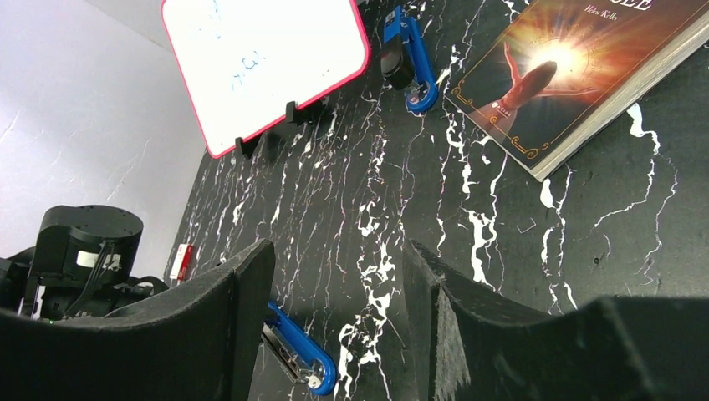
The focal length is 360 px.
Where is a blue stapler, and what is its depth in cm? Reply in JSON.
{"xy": [306, 362], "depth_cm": 36.8}
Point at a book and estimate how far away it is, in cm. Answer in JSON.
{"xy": [582, 54], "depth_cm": 27.9}
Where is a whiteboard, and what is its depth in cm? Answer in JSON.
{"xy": [269, 53], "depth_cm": 50.9}
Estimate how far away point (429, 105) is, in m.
0.389
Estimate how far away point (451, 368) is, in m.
0.074
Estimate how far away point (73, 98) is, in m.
0.709
